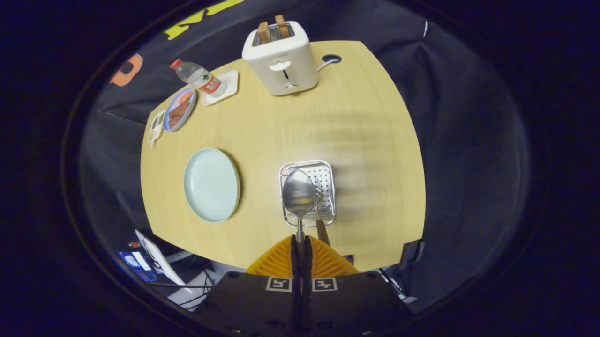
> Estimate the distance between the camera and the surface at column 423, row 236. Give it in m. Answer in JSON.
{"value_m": 0.252}
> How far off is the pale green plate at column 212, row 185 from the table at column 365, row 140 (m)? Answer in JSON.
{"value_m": 0.386}
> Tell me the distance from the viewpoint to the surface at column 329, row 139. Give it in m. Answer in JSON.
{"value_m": 0.309}
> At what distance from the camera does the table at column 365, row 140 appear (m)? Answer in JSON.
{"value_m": 0.297}
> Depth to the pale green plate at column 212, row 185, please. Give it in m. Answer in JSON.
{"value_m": 0.334}
